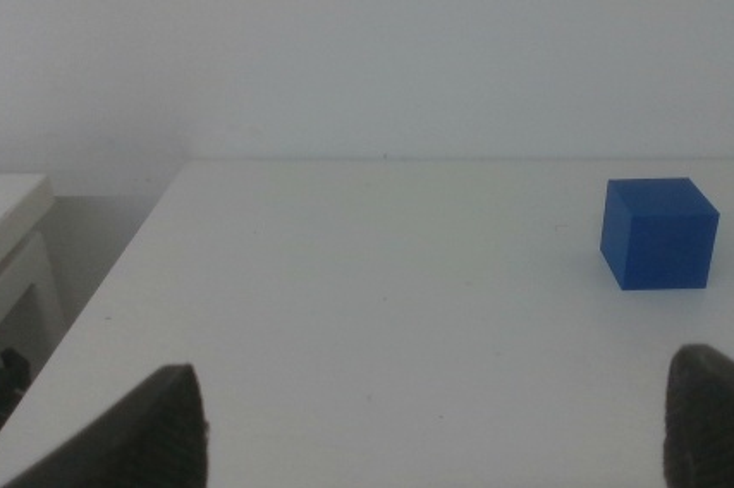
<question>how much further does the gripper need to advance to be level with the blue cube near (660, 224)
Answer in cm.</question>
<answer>Around 31.1cm</answer>
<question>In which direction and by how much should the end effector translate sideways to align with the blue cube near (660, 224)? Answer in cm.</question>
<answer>Right by 13.5cm</answer>
